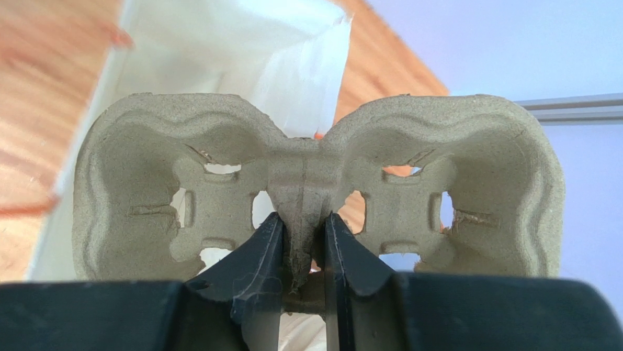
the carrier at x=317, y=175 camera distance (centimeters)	13.0
